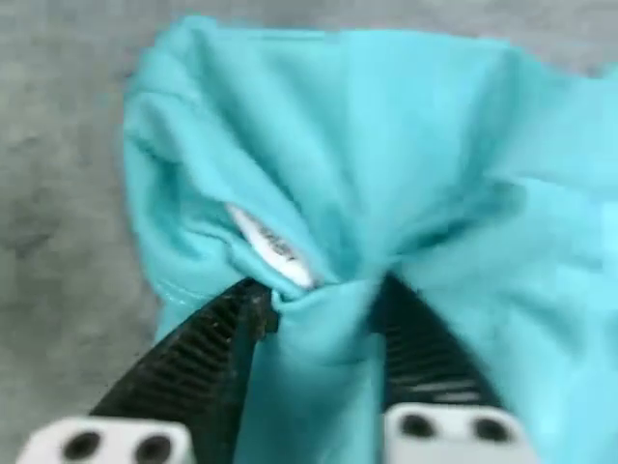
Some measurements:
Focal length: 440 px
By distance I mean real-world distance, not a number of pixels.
Prompt: How much distance lies between the point at (313, 331) and the point at (468, 19), point to point?
Response: 8.8 cm

Prompt: Who's closer to the camera, the point at (187, 359) or the point at (313, 331)?
Response: The point at (187, 359)

Prompt: What distance is the point at (111, 108) from the camera at?
Response: 10.7 cm

Prompt: Compute the depth of the label seen at (271, 246) in camera coordinates.
Response: 12.0 cm

Prompt: How far from the camera would you say the point at (70, 304) is?
Response: 12.3 cm

Prompt: In the actual world, the point at (61, 194) is how far from the label seen at (271, 246)?
Response: 5.5 cm

